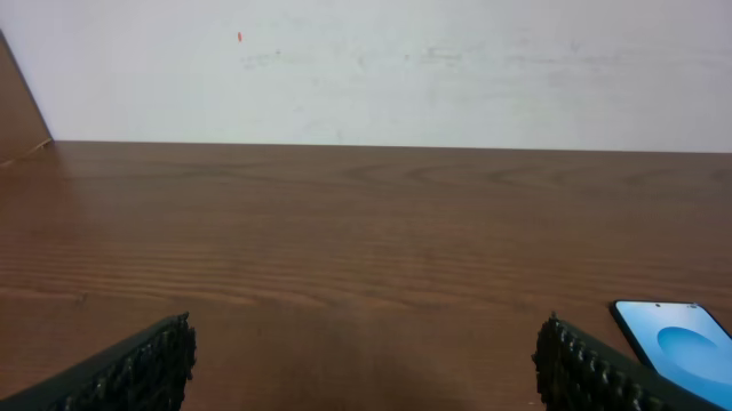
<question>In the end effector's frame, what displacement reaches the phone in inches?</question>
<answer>Go 9.5 inches to the right, 5.8 inches down and 5.5 inches forward.</answer>
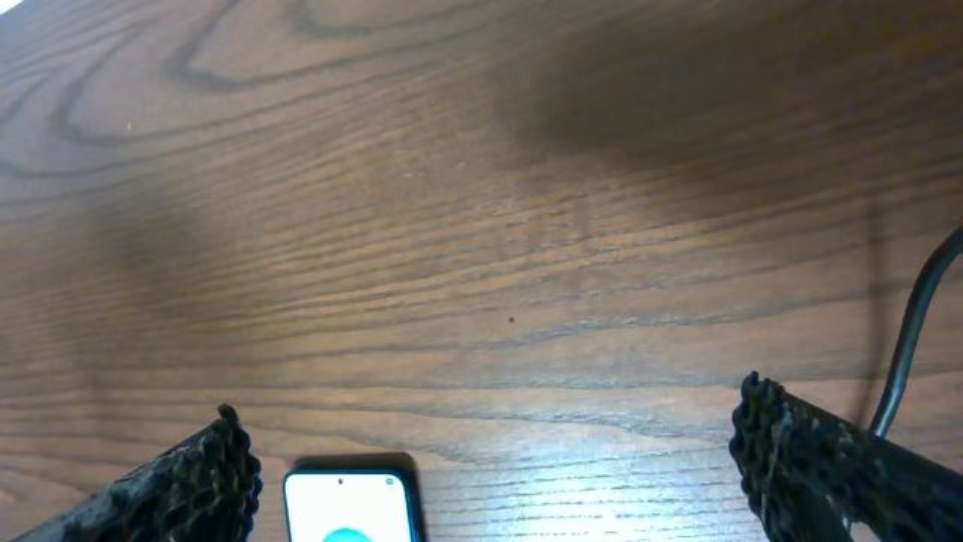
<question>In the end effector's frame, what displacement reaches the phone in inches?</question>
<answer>Go 2.5 inches to the left, 5.3 inches down and 3.9 inches forward.</answer>
